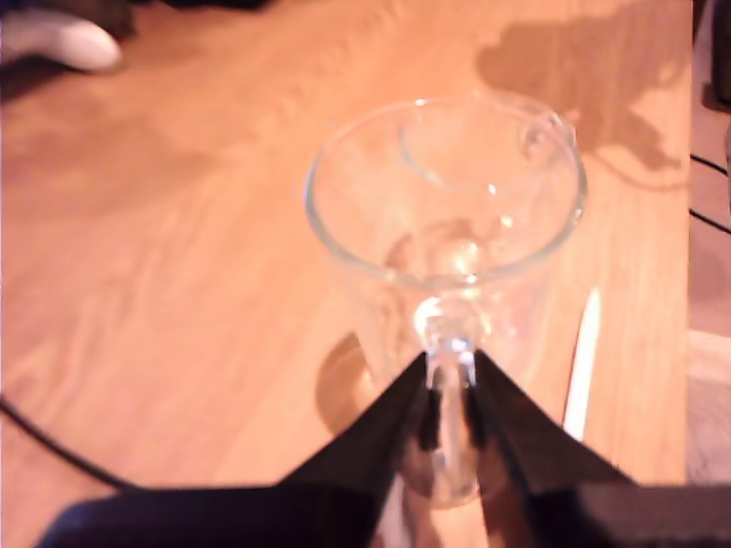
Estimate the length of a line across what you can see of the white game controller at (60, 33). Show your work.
Real size ≈ 3.9 cm
Edge pixels: (58, 61), (63, 13)
Apparent size = √((63 − 58)² + (61 − 13)²) = 48 px
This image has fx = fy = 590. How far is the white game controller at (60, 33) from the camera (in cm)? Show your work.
Depth = focal length × real size / apparent size = 590 × 3.9 / 48 = 47.9 cm
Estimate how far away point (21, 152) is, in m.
0.404
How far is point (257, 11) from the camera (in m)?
0.571
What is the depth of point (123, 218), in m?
0.353
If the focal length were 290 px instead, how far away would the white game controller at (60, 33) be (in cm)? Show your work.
Depth = focal length × real size / apparent size = 290 × 3.9 / 48 = 23.6 cm
